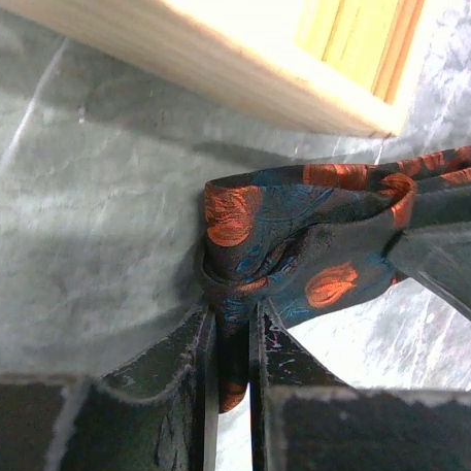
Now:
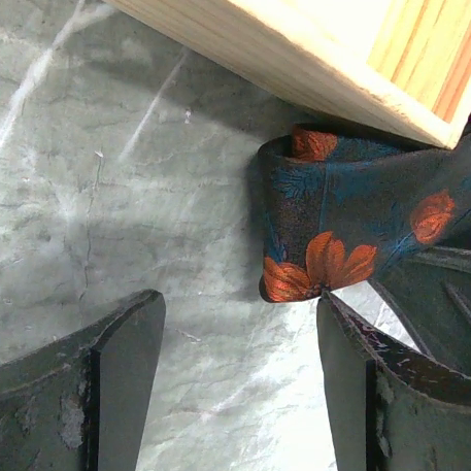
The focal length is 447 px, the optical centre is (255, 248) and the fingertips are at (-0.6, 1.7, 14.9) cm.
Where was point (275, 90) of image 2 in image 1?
[182, 80]
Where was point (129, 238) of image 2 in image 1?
[25, 271]
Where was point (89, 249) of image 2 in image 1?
out of view
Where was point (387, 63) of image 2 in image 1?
[314, 43]
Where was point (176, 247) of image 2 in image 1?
[90, 275]
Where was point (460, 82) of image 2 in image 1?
[398, 58]
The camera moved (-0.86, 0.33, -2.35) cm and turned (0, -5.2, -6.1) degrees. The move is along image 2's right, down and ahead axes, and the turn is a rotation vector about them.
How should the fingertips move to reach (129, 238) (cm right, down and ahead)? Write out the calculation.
In image 1: (25, 271)
Lens distortion: small
Corrected for the turn = (25, 271) rotated by (0, 5.2, 6.1) degrees = (73, 249)
Disparity in x = 73 − 129 = -56 px
Pixels from centre = 73 − 255 = -182 px
Depth = (focal length × move right − pixels from centre × move ahead) / disparity = (447 × (-0.86) − (-182) × (-2.35)) / (-56) = (-384.42 − 427.7) / (-56) = -812.12 / (-56) = 14.5 cm
Right of the camera = (x − centre x) × depth / focal length = (129 − 255) × 14.5 / 447 = -4.1 cm
Down from the camera = (y − centre y) × depth / focal length = (238 − 248) × 14.5 / 447 = -0.3 cm
Offset = (right, down, depth) − fingertips = (-4.1, -0.3, 14.5) − (-0.6, 1.7, 14.9) = (-3.5, -2.0, -0.4) cm
Between the fingers? maybe
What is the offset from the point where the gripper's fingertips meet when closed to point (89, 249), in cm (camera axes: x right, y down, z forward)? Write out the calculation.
In image 1: out of view, so can't triangulate
Depth ≈ 13.5 cm
Right of the camera = (x − centre x) × depth / focal length = (89 − 255) × 13.5 / 447 = -5.0 cm
Down from the camera = (y − centre y) × depth / focal length = (249 − 248) × 13.5 / 447 = 0.0 cm
Offset = (right, down, depth) − fingertips = (-5.0, 0.0, 13.5) − (-0.6, 1.7, 14.9) = (-4.4, -1.7, -1.4) cm
Between the fingers? no
